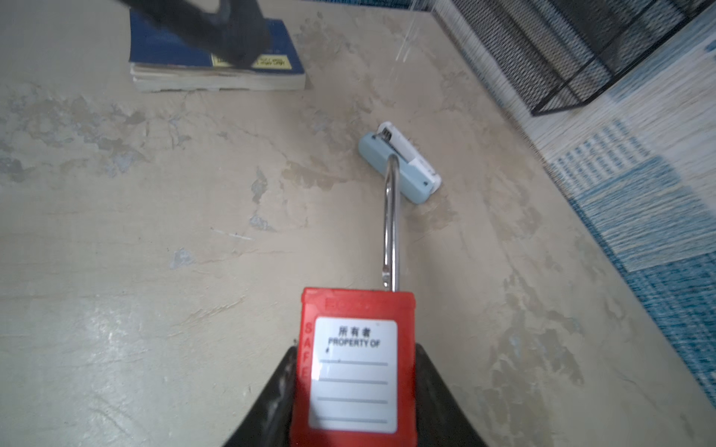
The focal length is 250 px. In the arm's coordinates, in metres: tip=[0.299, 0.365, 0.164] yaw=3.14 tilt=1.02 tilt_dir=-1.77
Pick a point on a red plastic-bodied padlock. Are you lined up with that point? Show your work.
Red plastic-bodied padlock: pixel (354, 401)
Going straight down, the gripper lands at: (351, 364)
Error right in the image ≈ -0.004 m
Error up in the image ≈ -0.010 m
Image right, in the arm's axes = (cos(yaw), sin(yaw)) = (cos(3.14), sin(3.14)) = (-1.000, 0.002)
Image up, in the arm's axes = (-sin(yaw), cos(yaw)) = (-0.002, -1.000)
Move = error right × image right + error up × image up = -0.004 × (-1.000, 0.002) + (-0.010) × (-0.002, -1.000) = (0.004, 0.010) m
Goal = tip + move = (0.299, 0.365) + (0.004, 0.010) = (0.303, 0.375) m
Length of the move = √(0.004² + 0.010²) = 0.011 m
Lined up (within 0.02 m)? 0.011 < 0.02, so yes
